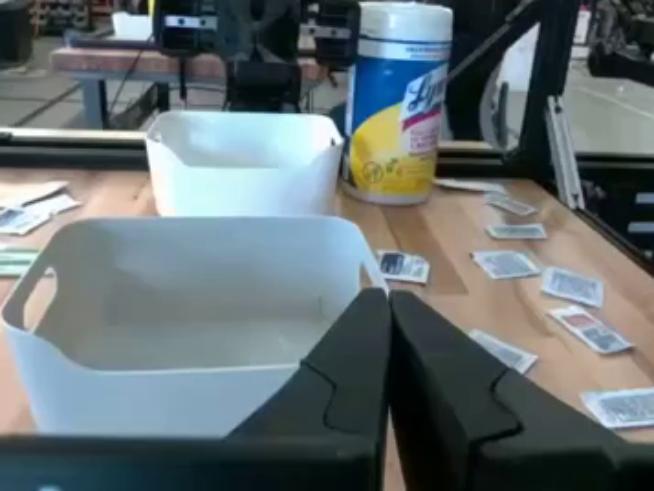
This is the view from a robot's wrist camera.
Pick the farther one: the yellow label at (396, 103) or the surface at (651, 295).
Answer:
the yellow label at (396, 103)
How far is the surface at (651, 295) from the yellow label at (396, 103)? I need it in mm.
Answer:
about 309 millimetres
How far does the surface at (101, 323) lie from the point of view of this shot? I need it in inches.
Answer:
about 16.3 inches
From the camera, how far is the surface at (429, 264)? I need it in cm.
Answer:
about 53.5 centimetres
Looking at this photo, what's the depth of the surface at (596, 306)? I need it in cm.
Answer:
about 47.1 centimetres
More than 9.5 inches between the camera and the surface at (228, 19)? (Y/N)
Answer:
Y
